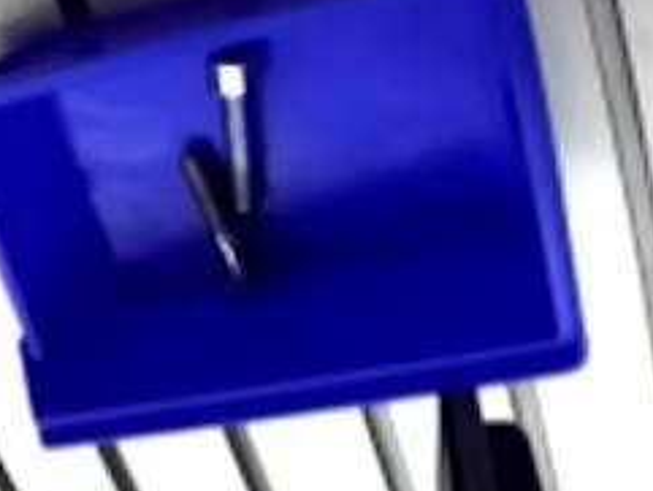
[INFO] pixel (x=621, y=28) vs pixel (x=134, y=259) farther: pixel (x=134, y=259)
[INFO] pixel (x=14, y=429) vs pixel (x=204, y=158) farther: pixel (x=14, y=429)
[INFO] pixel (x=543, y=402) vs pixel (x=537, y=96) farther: pixel (x=543, y=402)
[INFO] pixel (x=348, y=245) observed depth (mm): 321
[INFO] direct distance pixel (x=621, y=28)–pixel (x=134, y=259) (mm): 167
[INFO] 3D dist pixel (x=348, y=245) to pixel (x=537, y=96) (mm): 110
